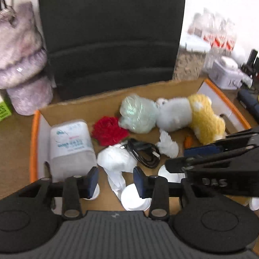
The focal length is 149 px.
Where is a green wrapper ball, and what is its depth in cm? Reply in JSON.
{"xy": [137, 116], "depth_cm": 22.2}
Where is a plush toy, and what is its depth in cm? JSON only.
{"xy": [193, 118], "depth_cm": 23.3}
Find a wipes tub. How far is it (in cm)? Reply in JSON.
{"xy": [71, 147], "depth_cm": 20.0}
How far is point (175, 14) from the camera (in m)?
0.189
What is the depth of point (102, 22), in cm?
19.5
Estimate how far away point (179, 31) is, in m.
0.220
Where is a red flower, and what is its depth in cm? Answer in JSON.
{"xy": [108, 132], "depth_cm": 23.2}
